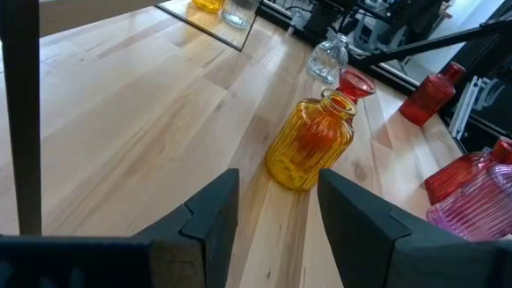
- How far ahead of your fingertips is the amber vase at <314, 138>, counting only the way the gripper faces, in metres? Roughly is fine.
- 0.14 m.
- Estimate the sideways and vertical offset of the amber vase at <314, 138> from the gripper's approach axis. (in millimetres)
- Right 39 mm and down 35 mm.
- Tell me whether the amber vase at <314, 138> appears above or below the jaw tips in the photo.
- Above.
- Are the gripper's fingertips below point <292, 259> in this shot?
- No.
